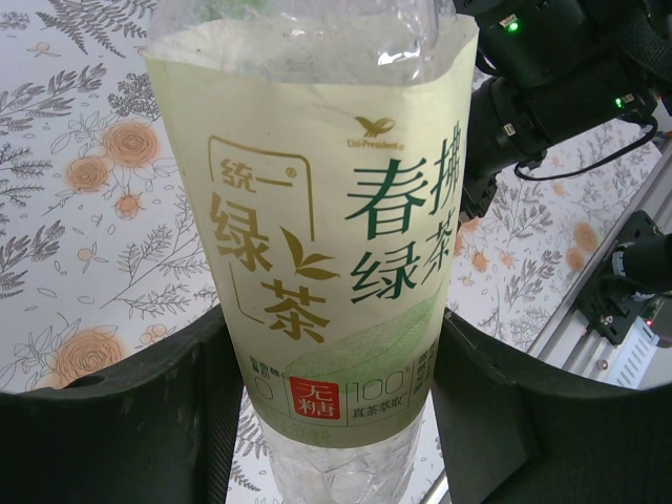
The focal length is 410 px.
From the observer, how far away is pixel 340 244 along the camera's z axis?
0.078 m

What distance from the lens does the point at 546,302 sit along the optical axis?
0.447 metres

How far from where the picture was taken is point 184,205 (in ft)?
1.101

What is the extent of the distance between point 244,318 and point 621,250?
544 mm

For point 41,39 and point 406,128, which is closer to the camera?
point 406,128

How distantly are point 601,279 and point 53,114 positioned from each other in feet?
1.872

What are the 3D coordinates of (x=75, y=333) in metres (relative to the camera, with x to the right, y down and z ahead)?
(-0.179, 0.056, 0.284)

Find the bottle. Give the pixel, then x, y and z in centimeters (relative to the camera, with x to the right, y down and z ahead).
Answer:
(338, 467), at (0.2, 6.7, 12.8)

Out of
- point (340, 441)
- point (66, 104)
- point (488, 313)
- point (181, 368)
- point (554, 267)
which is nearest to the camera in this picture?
point (181, 368)

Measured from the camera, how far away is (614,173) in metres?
0.557

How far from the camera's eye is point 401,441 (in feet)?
0.422

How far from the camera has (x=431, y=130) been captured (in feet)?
0.233

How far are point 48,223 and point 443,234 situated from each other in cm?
31.1

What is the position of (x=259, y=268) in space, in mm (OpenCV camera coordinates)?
(-15, 3, 85)

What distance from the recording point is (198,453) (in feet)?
0.314

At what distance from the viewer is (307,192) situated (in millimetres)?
73

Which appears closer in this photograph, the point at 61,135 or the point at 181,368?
the point at 181,368
